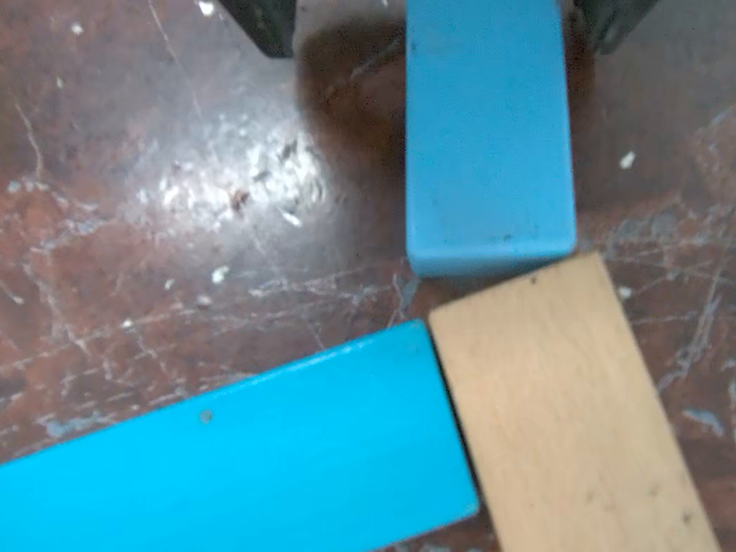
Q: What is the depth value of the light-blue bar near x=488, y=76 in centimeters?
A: Around 8.4 cm.
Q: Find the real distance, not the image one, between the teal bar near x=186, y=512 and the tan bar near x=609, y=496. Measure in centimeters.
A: About 6.4 cm apart.
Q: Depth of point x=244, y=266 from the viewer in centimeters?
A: Roughly 10.0 cm from the viewpoint.
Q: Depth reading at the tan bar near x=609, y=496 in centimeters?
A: Approximately 6.4 cm.
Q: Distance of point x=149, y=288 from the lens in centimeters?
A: Roughly 10.3 cm.
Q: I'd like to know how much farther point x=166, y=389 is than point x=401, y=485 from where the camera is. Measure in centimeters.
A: That's about 2.7 cm.
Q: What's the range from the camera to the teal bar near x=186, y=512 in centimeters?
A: The depth is 7.6 cm.
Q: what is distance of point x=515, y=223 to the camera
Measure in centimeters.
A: It's about 7.6 cm away.
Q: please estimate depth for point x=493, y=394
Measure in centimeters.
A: It's roughly 7.1 cm from the lens.
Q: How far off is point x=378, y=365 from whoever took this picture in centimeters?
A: Roughly 7.6 cm from the viewpoint.
